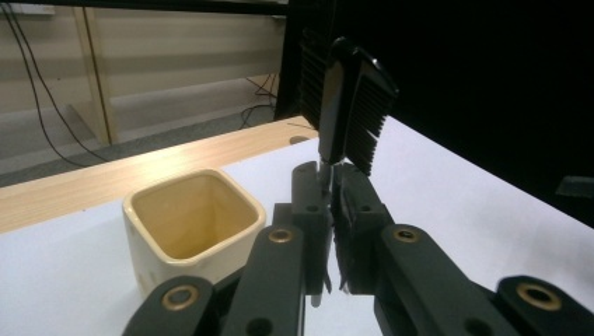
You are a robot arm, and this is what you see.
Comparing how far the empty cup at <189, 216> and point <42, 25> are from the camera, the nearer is the empty cup at <189, 216>.
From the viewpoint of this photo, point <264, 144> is 53.0 centimetres away.
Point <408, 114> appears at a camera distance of 126.5 centimetres.
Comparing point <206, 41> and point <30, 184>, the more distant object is point <206, 41>.
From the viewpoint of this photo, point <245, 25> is 157.2 centimetres away.
